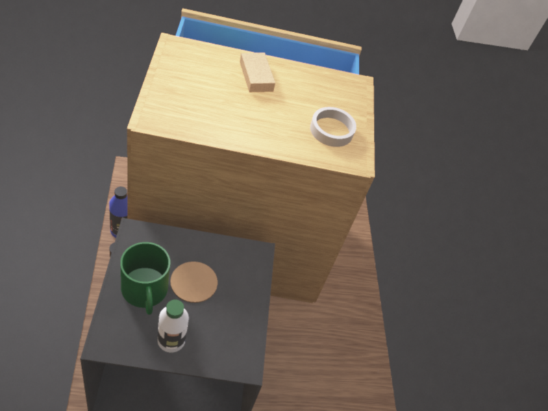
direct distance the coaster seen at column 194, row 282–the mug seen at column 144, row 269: 0.10 m
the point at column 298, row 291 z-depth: 1.55 m
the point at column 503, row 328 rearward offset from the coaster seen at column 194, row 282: 1.43 m
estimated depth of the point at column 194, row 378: 1.40 m
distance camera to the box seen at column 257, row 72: 1.30 m
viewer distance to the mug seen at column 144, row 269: 1.22 m
